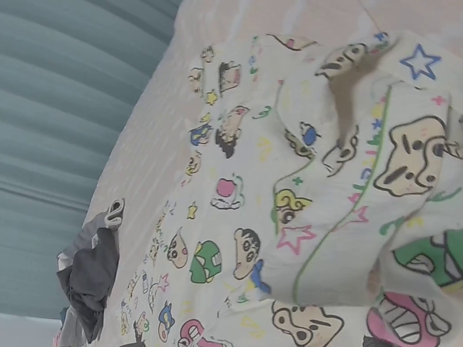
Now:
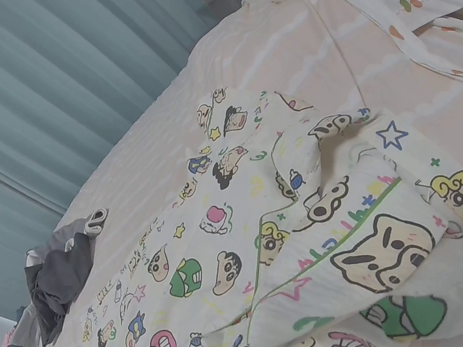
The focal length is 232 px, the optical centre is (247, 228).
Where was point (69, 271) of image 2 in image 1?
[97, 267]
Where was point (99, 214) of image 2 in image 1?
[117, 205]
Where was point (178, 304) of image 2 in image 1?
[201, 291]
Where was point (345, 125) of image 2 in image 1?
[360, 57]
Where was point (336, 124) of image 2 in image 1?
[348, 57]
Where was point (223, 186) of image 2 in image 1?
[228, 154]
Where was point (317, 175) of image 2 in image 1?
[334, 125]
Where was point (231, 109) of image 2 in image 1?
[223, 66]
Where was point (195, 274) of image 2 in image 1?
[214, 257]
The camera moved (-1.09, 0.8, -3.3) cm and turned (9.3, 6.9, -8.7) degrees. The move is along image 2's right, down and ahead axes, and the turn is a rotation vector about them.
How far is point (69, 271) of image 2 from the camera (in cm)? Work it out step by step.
Same point in image 1: (97, 267)
Lens distortion: too large to triangulate
Depth: about 50.1 cm
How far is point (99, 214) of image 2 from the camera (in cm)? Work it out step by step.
Same point in image 1: (117, 205)
Lens distortion: too large to triangulate
Depth: about 62.8 cm
